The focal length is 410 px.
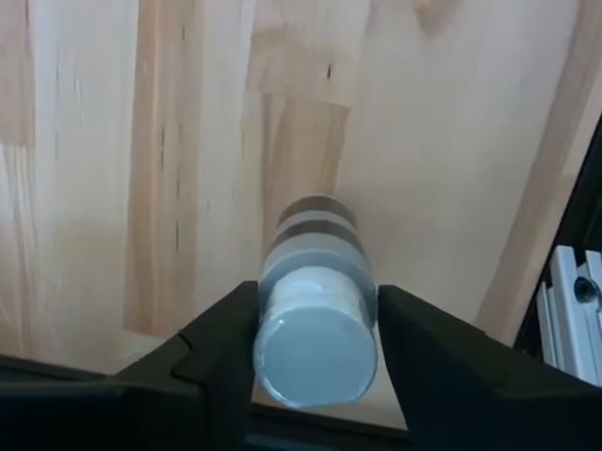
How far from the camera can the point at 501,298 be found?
0.19m

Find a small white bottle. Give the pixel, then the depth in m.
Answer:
(314, 327), 0.085 m

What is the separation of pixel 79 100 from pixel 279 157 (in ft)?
0.29

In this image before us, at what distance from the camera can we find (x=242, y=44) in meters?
0.16

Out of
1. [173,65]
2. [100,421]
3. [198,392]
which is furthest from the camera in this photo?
[173,65]

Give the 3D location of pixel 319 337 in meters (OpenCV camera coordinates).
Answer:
(0.004, 0.023, 0.085)

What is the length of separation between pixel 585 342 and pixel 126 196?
196mm

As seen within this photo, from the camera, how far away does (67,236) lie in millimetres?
182

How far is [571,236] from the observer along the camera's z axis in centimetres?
17.7

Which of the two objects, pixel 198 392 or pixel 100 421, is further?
pixel 198 392

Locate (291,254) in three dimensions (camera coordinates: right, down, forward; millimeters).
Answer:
(-3, 8, 105)

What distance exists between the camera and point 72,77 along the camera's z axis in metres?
0.16

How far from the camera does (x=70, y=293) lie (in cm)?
19.0

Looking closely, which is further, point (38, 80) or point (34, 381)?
point (34, 381)

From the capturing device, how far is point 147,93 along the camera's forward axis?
0.16 meters

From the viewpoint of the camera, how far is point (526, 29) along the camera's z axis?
0.16m

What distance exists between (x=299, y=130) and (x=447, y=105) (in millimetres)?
59

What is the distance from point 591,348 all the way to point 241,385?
5.70 inches
